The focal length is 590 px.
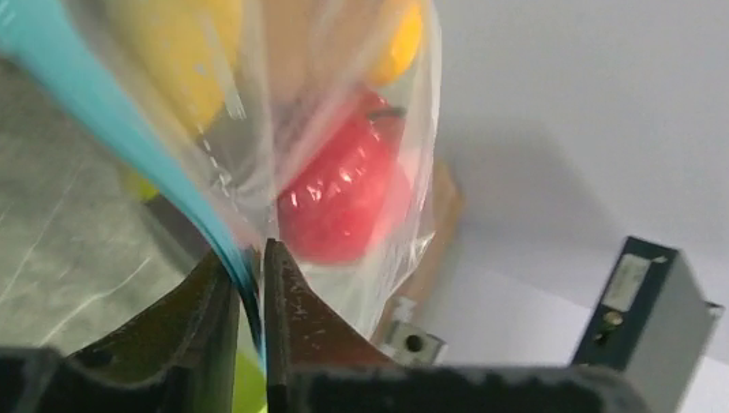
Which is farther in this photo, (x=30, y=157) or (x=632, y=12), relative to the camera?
(x=632, y=12)

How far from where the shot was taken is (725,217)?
26.13 inches

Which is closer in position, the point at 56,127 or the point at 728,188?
the point at 56,127

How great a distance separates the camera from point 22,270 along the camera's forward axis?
0.798 ft

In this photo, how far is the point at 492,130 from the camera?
708 millimetres

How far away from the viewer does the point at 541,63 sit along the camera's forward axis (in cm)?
56.3

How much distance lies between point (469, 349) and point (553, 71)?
664 millimetres

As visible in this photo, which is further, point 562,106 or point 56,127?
point 562,106

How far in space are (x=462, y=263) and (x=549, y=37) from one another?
0.699 metres

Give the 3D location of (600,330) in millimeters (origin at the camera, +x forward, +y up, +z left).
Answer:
(558, -109, -205)

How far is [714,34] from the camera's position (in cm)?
45.8

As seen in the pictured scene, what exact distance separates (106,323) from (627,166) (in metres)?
0.551

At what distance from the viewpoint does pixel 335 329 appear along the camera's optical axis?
8.9 centimetres

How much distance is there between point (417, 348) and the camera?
2.625 ft

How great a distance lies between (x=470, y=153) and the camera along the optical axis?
780 mm

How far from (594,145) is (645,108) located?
0.091 meters

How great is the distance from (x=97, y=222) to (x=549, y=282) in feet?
3.039

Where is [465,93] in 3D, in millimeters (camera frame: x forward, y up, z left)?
(660, 124, -107)

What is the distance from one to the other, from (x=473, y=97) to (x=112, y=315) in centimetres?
47.0

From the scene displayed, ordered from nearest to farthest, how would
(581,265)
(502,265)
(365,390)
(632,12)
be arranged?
(365,390), (632,12), (581,265), (502,265)

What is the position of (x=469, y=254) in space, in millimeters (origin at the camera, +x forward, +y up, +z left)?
(1136, -87, -189)

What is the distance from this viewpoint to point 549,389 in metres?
0.035

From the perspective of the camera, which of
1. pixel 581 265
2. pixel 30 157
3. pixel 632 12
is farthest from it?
pixel 581 265
